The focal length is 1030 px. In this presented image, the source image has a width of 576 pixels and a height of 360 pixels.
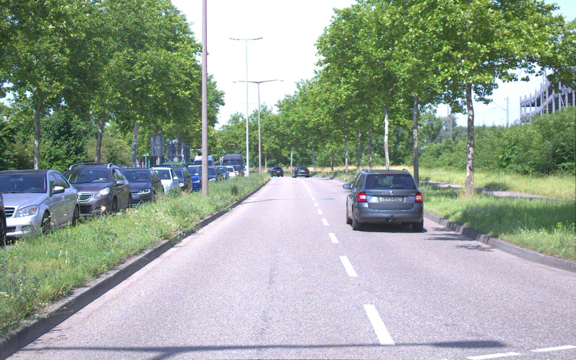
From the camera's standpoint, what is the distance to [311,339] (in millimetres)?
8753

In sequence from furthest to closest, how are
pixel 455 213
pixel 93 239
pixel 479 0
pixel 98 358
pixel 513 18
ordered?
pixel 479 0 > pixel 513 18 > pixel 455 213 > pixel 93 239 > pixel 98 358

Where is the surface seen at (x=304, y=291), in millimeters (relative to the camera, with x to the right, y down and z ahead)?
(213, 1329, 11983)

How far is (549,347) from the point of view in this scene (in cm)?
847

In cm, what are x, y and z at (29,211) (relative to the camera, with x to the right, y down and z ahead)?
(-478, 65, 1913)

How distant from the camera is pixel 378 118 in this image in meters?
79.3

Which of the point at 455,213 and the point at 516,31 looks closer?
the point at 455,213

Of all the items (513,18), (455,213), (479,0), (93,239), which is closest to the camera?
(93,239)

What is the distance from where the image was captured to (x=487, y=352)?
8297 mm

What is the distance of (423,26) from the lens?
32531 millimetres

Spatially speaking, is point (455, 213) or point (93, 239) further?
point (455, 213)

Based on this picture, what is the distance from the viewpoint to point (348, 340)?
853 cm

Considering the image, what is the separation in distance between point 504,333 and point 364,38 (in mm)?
39679

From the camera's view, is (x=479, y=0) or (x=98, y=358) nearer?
(x=98, y=358)

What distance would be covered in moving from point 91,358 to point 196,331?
1.54 metres

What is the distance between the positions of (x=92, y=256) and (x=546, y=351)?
6.21 m

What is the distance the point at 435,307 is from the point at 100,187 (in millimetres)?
16826

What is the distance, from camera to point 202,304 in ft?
35.3

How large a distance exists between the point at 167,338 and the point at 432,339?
225 centimetres

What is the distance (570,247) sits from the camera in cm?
1617

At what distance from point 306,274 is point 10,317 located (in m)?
6.10

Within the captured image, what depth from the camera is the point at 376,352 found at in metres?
8.15

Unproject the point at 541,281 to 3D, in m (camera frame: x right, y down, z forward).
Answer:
(3.38, 1.38, 13.57)
